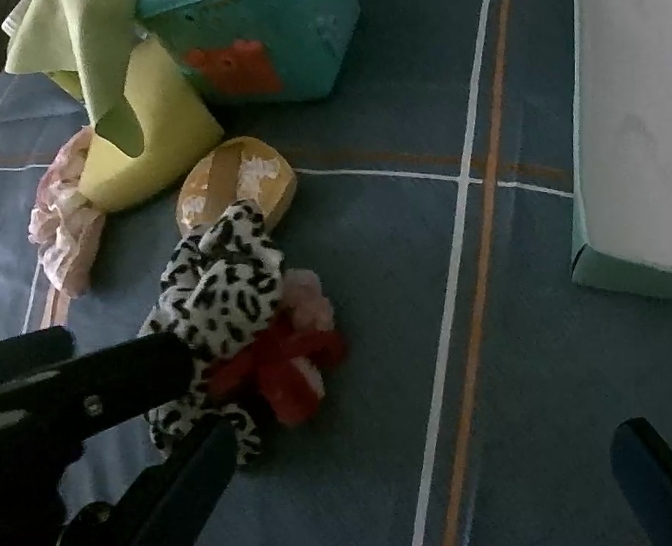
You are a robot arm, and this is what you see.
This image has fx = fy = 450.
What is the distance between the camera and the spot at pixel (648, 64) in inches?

About 5.7 inches

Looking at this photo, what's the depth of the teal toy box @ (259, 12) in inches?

About 5.7 inches

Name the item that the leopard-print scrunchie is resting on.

the dark blue-grey cloth

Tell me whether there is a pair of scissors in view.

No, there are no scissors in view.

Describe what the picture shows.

A dark gripper is over a blue-grey cloth with white and orange stripes, on which lie a black-and-white spotted scrunchie, a red fabric item, a pink scrunchie, a round yellowish object, a yellow item with green cloth, a teal container and a white-and-teal box or lid.

